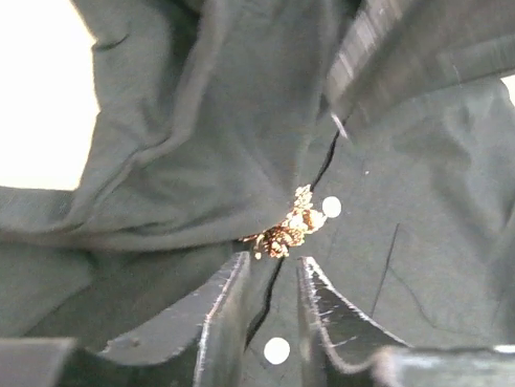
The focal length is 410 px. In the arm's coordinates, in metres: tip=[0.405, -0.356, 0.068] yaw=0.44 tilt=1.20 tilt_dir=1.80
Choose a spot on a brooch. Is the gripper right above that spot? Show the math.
Brooch: at (287, 234)
Where the gripper would land: (228, 276)
Gap right in the picture ≈ 0.024 m
Gap up in the picture ≈ 0.020 m
Picture right, in the arm's axes = (cos(yaw), sin(yaw)) = (cos(0.44), sin(0.44)) = (0.905, 0.426)
Picture up, in the arm's axes = (-sin(yaw), cos(yaw)) = (-0.426, 0.905)
Move = gap right · picture right + gap up · picture up = 0.024 · (0.905, 0.426) + 0.020 · (-0.426, 0.905) = (0.013, 0.028) m
Goal = tip + move = (0.405, -0.356) + (0.013, 0.028) = (0.418, -0.328) m
Length of the move = √(0.013² + 0.028²) = 0.031 m
Lined up (within 0.02 m)? 0.031 ≥ 0.02, so no
